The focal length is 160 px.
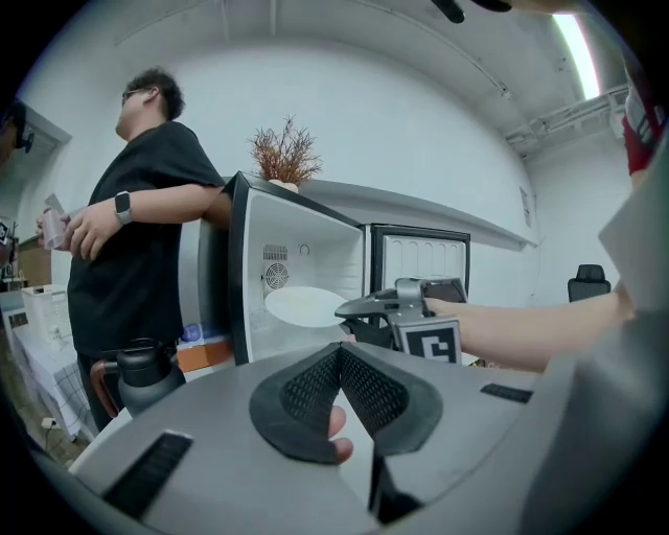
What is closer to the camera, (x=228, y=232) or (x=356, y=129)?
(x=228, y=232)

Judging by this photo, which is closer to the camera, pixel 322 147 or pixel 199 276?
pixel 199 276

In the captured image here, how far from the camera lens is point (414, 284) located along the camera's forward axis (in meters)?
0.181

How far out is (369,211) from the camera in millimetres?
892

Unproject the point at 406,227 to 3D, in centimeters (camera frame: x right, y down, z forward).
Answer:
(23.4, -12.8, 49.4)

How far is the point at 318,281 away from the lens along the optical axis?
0.609m

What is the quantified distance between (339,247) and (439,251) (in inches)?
14.38

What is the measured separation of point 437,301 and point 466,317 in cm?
4.2

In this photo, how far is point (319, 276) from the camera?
1.987ft

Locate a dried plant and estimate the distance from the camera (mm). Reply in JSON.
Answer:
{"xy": [284, 155], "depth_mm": 363}

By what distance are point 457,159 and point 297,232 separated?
1316 mm

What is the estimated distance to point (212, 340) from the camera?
29.8 cm

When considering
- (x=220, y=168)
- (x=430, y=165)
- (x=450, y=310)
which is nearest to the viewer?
(x=450, y=310)

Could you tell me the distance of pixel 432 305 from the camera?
0.167m

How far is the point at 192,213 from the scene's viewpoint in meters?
0.335

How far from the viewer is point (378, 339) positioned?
18.1cm

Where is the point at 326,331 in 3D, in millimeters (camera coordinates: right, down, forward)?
(-36, 257, 582)

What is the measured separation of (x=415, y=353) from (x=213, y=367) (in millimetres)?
540
